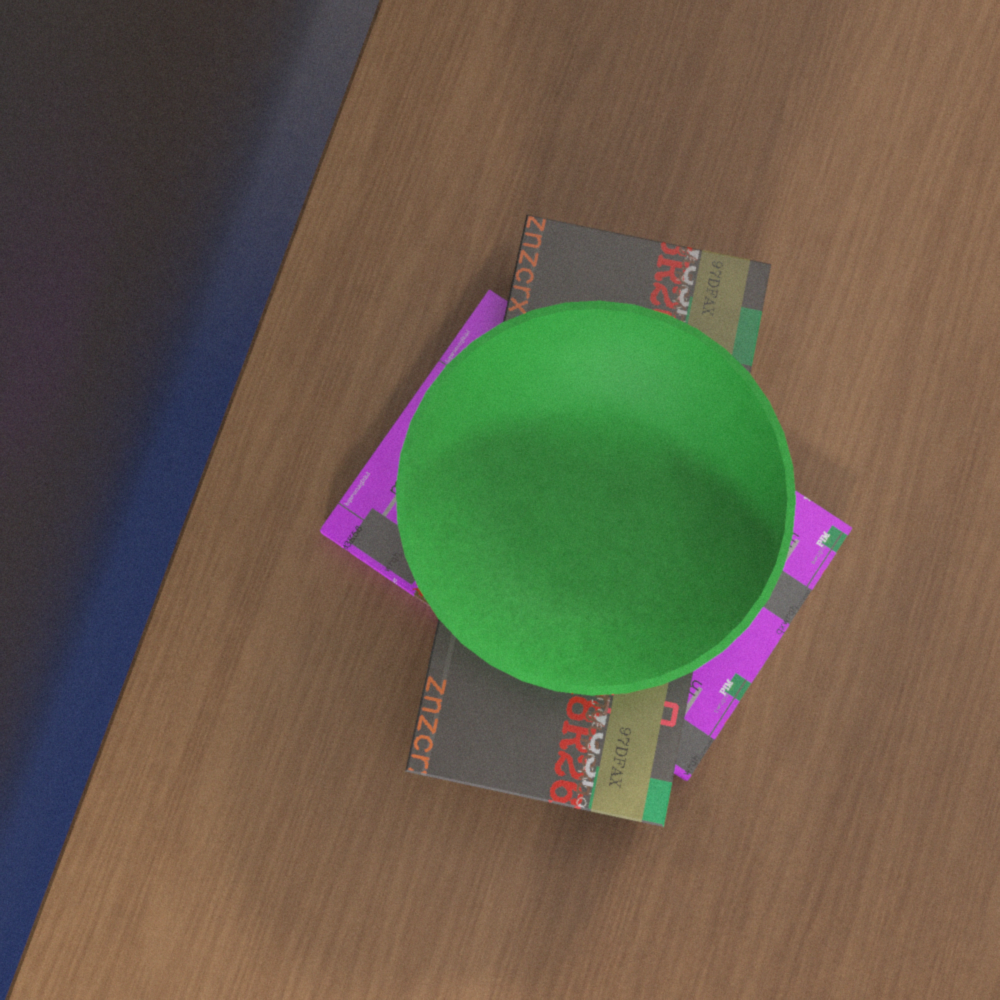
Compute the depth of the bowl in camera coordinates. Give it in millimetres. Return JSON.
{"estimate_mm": 608}
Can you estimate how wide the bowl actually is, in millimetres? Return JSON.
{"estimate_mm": 137}
